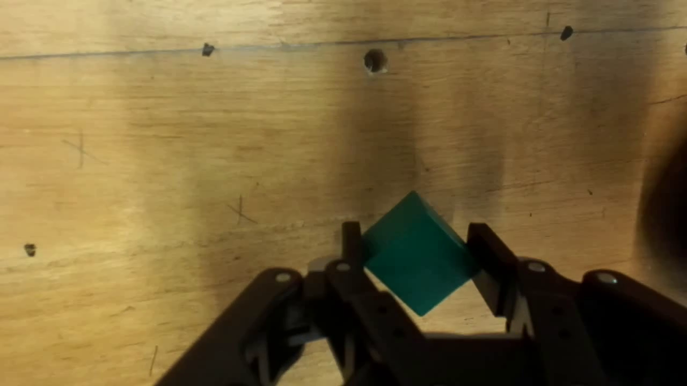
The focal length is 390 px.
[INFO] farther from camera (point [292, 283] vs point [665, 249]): point [665, 249]
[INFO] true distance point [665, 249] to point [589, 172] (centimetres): 7
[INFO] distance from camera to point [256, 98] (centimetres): 16
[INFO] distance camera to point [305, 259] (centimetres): 19
